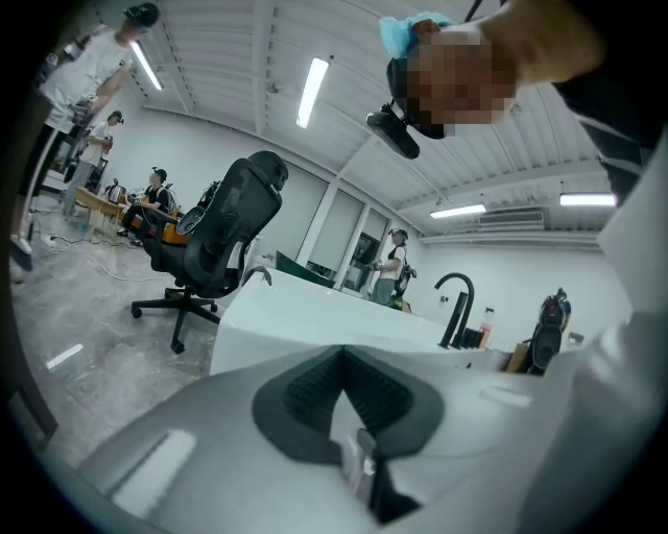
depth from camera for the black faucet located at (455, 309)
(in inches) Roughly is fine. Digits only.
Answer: 16
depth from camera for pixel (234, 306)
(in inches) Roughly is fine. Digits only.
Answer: 8
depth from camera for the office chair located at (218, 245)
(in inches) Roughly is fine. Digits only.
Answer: 27
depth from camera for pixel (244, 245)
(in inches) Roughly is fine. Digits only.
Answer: 32
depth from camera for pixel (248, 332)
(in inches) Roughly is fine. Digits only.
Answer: 7
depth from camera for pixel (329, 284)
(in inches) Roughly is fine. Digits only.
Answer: 107
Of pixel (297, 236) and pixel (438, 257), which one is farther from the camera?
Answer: pixel (438, 257)
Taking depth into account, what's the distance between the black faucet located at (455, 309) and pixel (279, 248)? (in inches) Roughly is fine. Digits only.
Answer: 121
